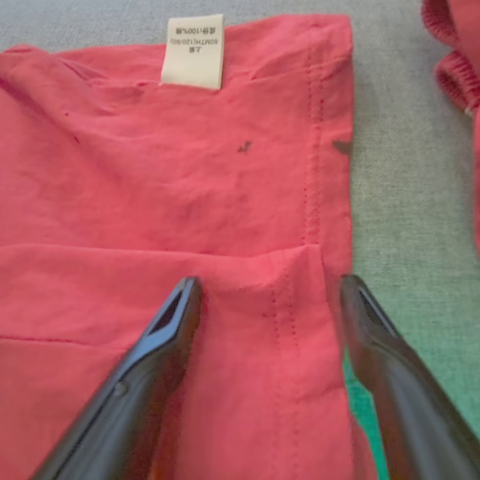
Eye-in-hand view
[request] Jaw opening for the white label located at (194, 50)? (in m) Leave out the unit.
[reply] 0.026
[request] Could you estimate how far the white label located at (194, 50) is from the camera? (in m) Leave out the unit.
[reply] 0.153
